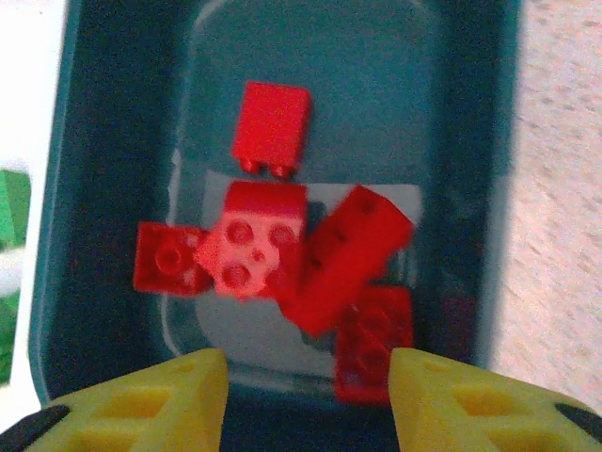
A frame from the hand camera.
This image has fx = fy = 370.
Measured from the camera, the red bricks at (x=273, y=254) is 137 mm away.
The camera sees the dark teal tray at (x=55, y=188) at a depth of 141 mm.
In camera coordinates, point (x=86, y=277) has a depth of 155 mm.
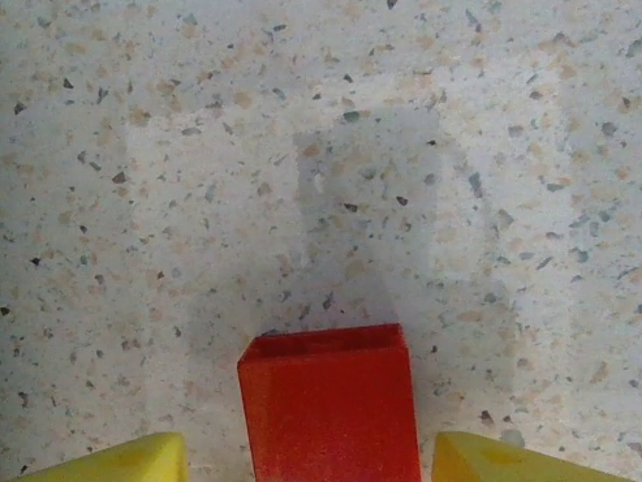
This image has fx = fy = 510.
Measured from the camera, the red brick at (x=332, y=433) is 91 mm away.
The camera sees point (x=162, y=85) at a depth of 102 mm.
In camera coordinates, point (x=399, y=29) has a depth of 97 mm.
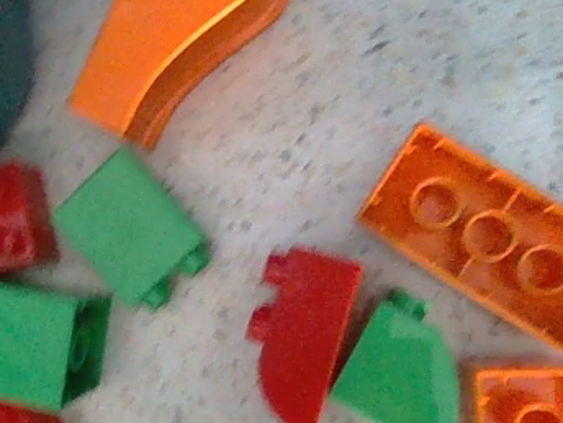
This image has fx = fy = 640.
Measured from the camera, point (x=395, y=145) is 199 mm away.
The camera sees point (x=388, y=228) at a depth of 177 mm.
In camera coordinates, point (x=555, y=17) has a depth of 199 mm.
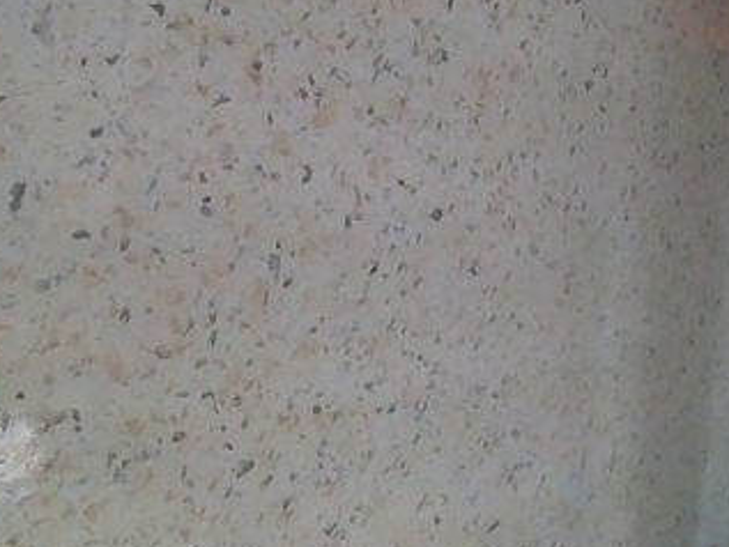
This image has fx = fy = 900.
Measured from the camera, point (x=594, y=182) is 263 mm away.
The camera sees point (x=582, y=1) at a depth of 231 mm.
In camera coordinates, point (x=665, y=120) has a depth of 291 mm.
